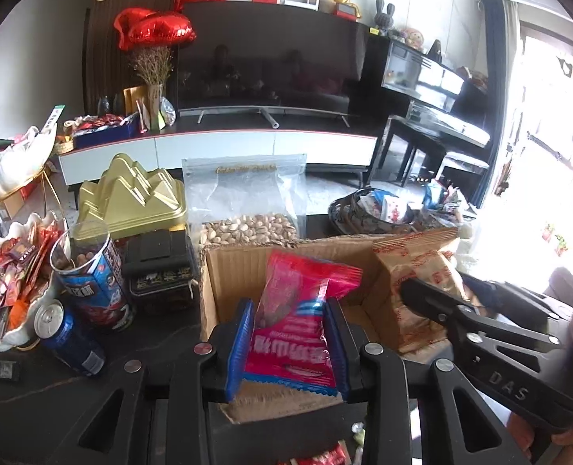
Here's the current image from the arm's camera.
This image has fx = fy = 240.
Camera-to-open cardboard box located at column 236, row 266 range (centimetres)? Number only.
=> 24.3
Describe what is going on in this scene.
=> A black gripper is holding a shiny pink and red packet over an open cardboard box on a dark table. Around the box are a blue can, a gold crown-shaped item, a clear bag of beige pieces and containers of snacks. Behind the table is a living area with a large television on a stand and a bright window to the right.
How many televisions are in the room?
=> There is one television.
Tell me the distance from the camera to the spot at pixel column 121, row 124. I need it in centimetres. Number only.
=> 94.4
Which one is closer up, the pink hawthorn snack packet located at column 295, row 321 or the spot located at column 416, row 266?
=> pink hawthorn snack packet
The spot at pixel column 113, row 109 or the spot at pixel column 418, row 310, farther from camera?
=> spot at pixel column 113, row 109
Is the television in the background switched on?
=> No, its screen is dark.
